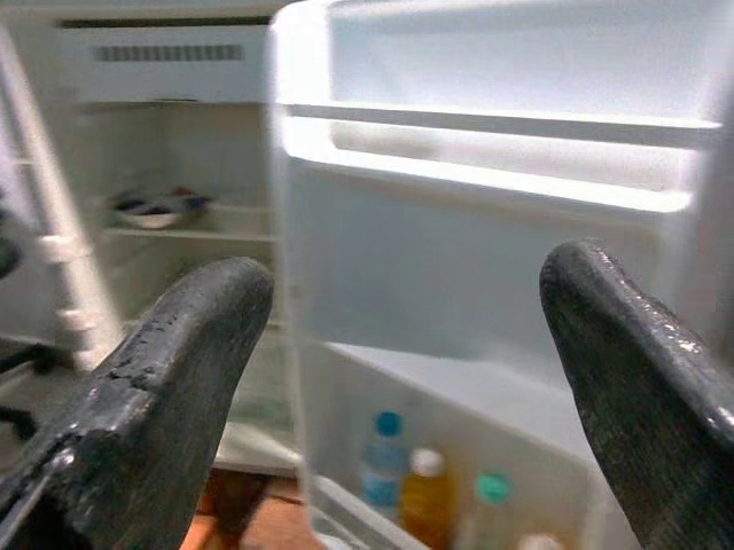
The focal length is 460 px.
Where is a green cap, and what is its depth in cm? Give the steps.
Pixel: (490, 489)
Opposite edges: (476, 488), (508, 488)
Apparent size = 508 - 476 = 32 px
Actual size ~ 3.3 cm
Depth = focal length * actual size / apparent size = 460 * 3.3 / 32 = 47.4 cm
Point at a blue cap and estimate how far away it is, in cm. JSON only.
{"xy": [389, 424], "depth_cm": 55.5}
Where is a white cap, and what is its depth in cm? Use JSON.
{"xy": [427, 462], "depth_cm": 52.0}
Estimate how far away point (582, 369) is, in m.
0.086
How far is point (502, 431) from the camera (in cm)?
41.1
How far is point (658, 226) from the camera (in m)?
0.281
